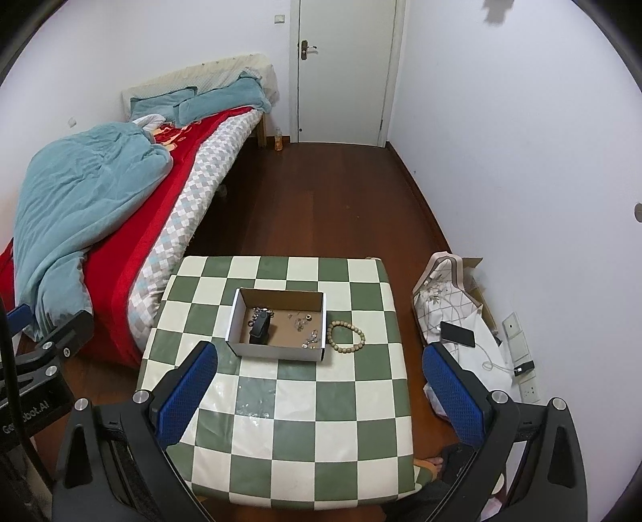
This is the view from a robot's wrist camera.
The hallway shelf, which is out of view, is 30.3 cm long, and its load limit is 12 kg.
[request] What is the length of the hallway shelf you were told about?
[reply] 30.3 cm
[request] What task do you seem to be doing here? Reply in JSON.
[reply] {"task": "handling or sorting jewellery and small accessories on a table", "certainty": "low"}
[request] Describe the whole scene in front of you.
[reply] You are in a narrow bedroom with white walls, a dark wood floor and a closed white door at the far end. A bed with a red cover and a crumpled blue-green blanket is on the left, and a green and white checkered table stands in front of you. On the table are an open box holding a dark watch-like item and small shiny pieces, with a beaded bracelet beside it.
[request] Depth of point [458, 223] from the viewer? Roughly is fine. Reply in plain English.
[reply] I'd say 113 centimeters.
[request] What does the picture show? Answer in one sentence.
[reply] It shows black gripper jaws with blue pads in front of a checkered table holding an open box of small accessories and a beaded bracelet, in a bedroom with an unmade bed.
